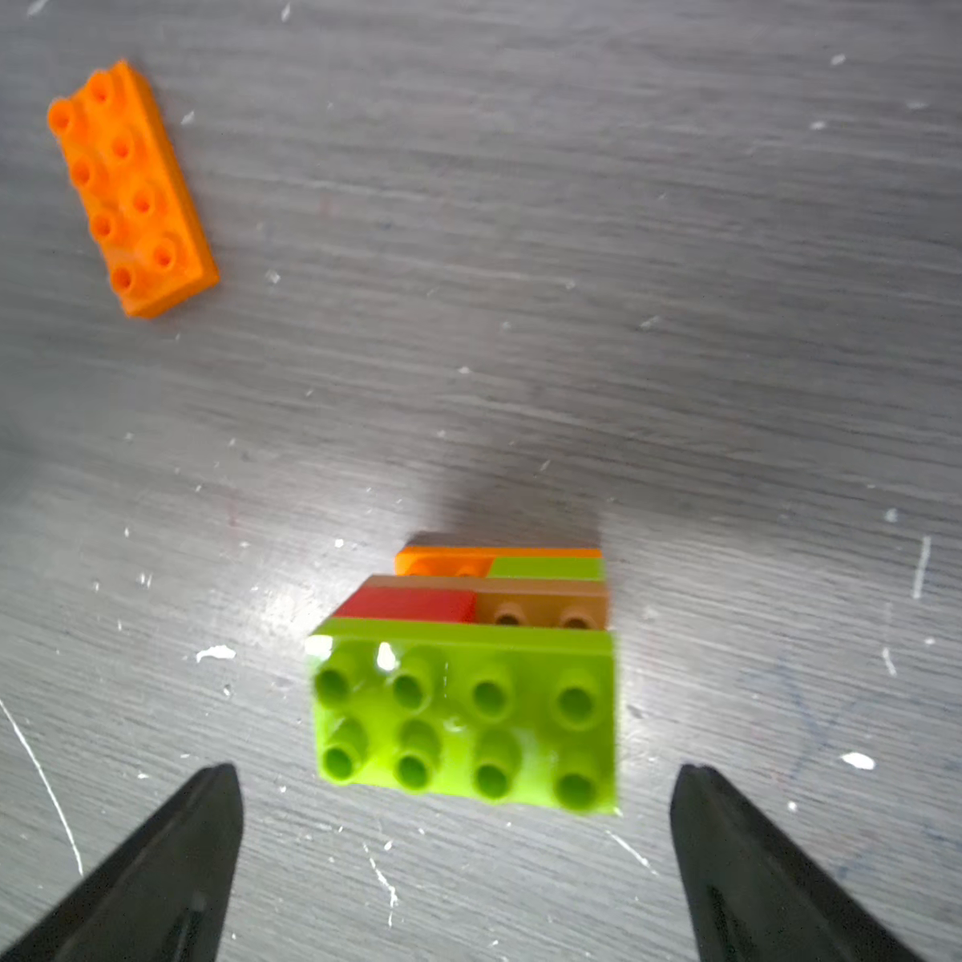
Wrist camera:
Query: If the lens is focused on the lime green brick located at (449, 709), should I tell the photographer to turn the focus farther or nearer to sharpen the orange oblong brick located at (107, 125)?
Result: farther
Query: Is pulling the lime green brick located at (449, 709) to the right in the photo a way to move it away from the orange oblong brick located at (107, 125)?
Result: yes
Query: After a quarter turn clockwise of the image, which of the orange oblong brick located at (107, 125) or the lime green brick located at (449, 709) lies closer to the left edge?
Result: the lime green brick
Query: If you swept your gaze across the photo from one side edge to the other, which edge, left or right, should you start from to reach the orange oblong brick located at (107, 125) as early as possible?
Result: left
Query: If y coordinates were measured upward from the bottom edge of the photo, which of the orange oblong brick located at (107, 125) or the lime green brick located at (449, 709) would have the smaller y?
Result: the lime green brick
